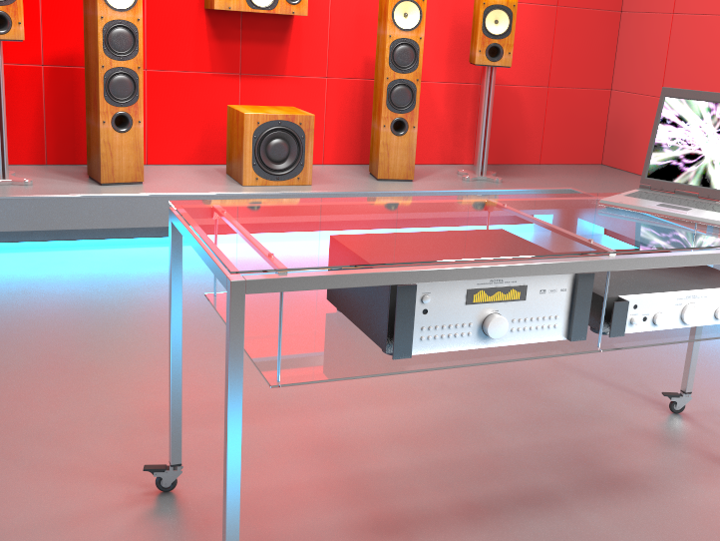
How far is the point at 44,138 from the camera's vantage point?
460 centimetres

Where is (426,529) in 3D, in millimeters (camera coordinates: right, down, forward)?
(150, 581, 1987)

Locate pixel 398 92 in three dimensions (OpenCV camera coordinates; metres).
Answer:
(0.20, -0.94, 4.66)

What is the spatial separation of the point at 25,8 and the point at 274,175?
4.75 ft

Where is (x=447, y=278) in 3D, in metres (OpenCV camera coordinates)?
(0.16, 0.02, 1.58)

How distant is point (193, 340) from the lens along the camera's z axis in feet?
9.97

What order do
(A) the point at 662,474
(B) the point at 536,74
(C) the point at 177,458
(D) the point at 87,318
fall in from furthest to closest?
(B) the point at 536,74
(D) the point at 87,318
(A) the point at 662,474
(C) the point at 177,458

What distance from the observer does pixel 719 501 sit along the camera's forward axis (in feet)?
7.09

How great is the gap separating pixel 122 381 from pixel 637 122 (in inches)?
158

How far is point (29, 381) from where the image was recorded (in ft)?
8.70

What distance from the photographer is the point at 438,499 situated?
2113mm

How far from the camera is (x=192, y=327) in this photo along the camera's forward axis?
3161 mm

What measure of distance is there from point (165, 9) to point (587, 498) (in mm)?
3504

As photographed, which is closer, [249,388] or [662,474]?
[662,474]

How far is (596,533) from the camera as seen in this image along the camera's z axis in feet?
6.56

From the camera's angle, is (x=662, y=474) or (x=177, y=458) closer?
(x=177, y=458)

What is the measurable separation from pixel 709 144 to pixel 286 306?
1169mm

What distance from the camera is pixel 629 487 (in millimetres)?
2208

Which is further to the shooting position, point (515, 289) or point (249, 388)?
point (249, 388)

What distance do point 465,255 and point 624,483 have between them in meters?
0.97

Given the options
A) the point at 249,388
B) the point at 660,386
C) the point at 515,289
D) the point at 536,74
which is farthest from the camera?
the point at 536,74

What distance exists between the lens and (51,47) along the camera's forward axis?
177 inches

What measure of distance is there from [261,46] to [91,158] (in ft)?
3.81
